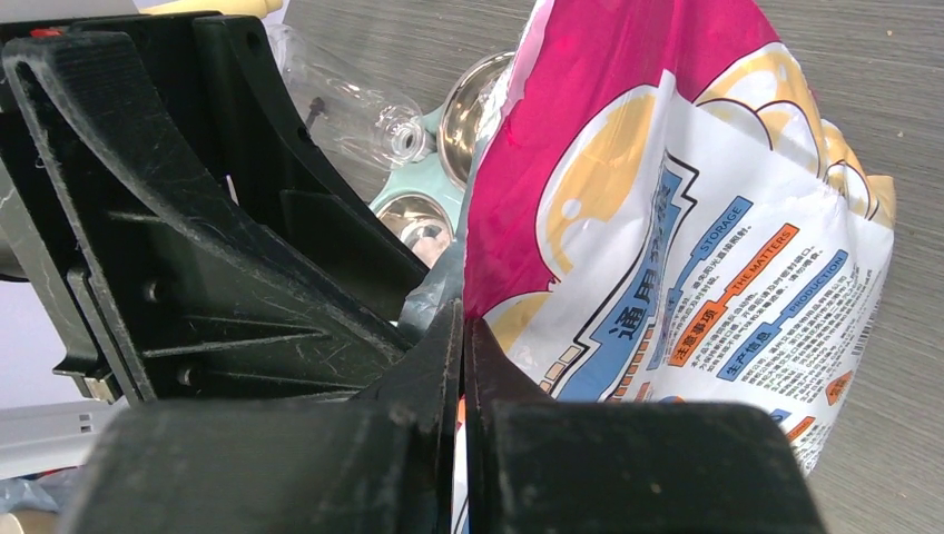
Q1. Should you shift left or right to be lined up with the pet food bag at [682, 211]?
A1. right

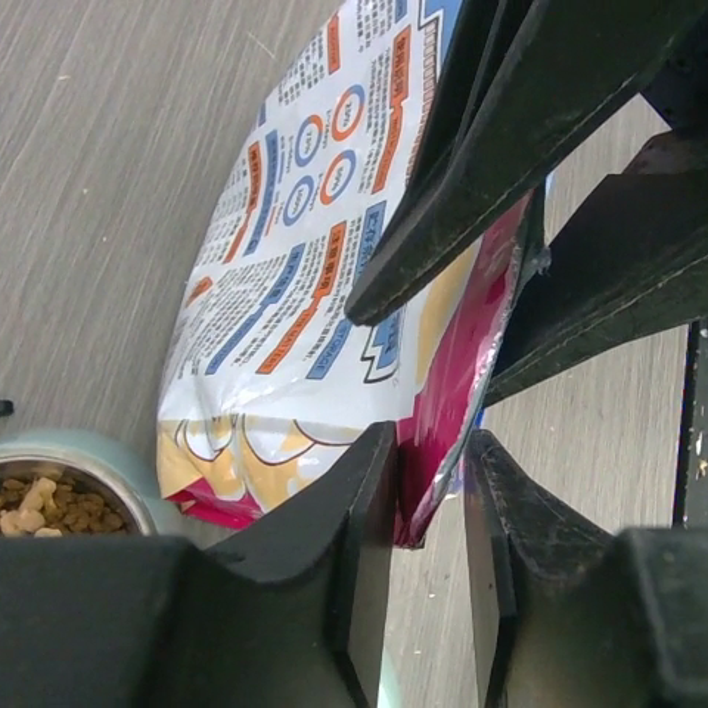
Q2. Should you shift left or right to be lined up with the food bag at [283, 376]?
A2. left

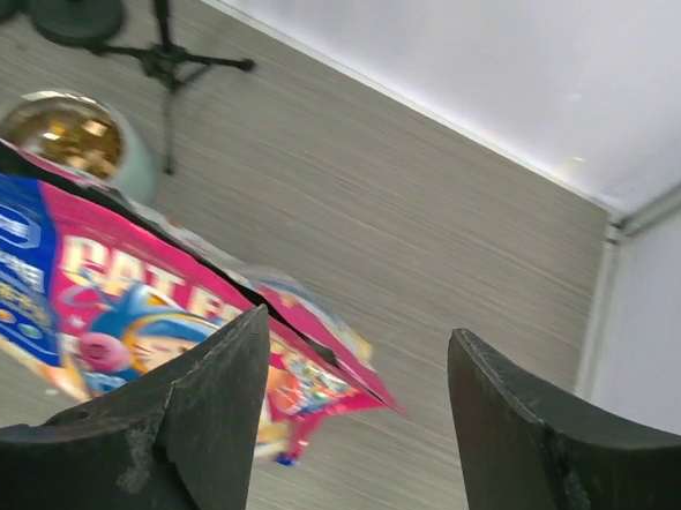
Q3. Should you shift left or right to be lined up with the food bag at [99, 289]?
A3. left

